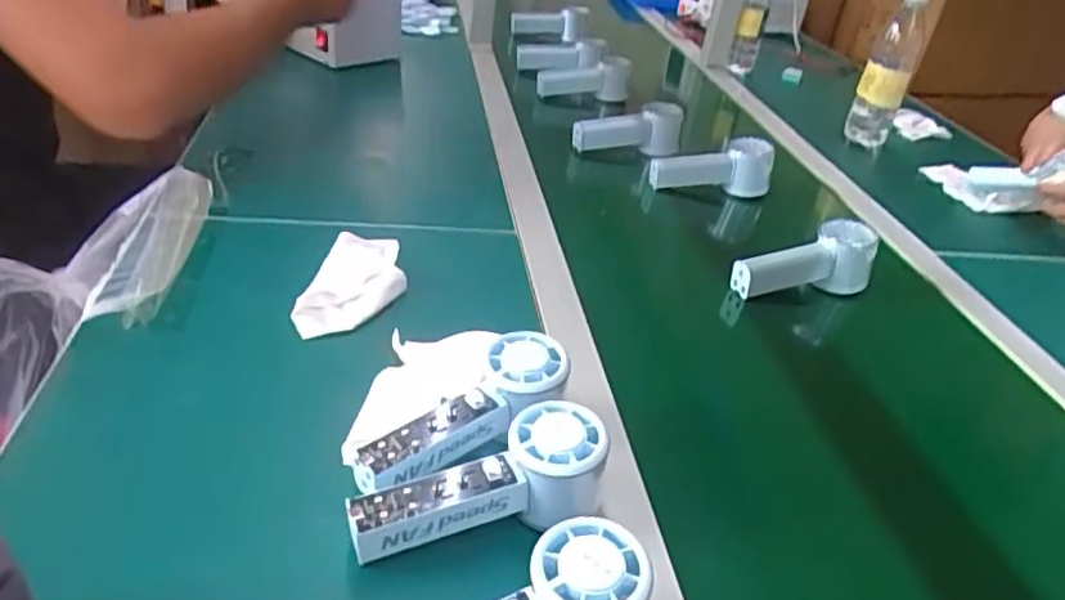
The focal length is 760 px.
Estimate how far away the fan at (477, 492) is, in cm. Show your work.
Opposite edges: (350, 530), (609, 444)
True size: about 16.2 cm
Size in pixels = sqrt((609 - 350)^2 + (530 - 444)^2) = 273 px
Distance from the camera = focal length * true size / size in pixels = 760 * 16.2 / 273 = 45.1 cm
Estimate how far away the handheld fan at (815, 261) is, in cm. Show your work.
Opposite edges: (733, 263), (876, 257)
True size: about 14.1 cm
Size in pixels = sqrt((876 - 733)^2 + (263 - 257)^2) = 143 px
Distance from the camera = focal length * true size / size in pixels = 760 * 14.1 / 143 = 74.9 cm
